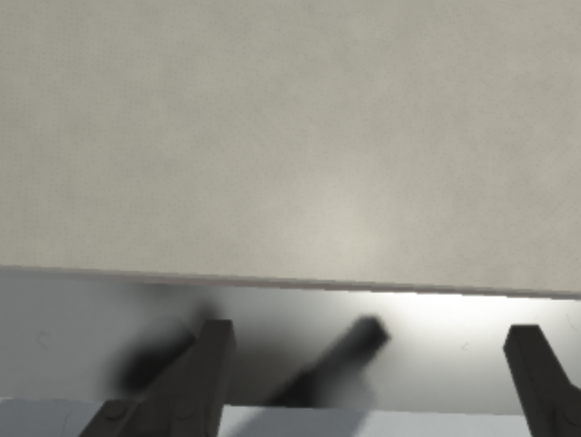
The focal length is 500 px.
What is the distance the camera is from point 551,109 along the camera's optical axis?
41.67 inches

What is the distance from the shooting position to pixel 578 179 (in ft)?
3.494

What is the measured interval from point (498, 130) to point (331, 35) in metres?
0.395

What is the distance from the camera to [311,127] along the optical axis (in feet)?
3.096

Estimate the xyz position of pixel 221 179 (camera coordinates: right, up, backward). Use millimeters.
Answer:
(-121, 67, -903)

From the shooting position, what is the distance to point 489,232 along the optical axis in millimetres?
1012

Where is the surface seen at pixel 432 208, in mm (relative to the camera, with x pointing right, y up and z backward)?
(285, 20, -987)

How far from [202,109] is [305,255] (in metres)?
0.315

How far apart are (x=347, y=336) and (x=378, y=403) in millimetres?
25

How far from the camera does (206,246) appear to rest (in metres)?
0.891

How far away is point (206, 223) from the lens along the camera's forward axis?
2.932 feet

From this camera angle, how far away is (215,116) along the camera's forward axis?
0.908 meters

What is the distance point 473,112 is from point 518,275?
13.88 inches

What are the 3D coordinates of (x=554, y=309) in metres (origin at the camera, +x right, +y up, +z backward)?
(0.098, -0.033, -0.175)

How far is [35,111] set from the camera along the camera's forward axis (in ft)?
2.786

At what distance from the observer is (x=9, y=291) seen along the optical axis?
0.457ft
